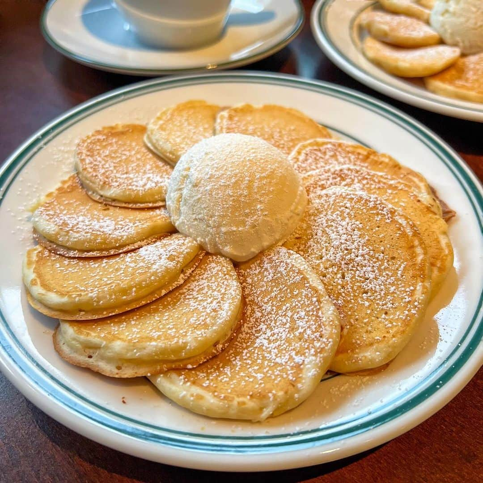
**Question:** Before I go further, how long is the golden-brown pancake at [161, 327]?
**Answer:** approx. 0.084 m

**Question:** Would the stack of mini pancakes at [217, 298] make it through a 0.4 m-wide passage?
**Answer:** yes

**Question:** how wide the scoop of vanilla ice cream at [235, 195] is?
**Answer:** approx. 0.071 m

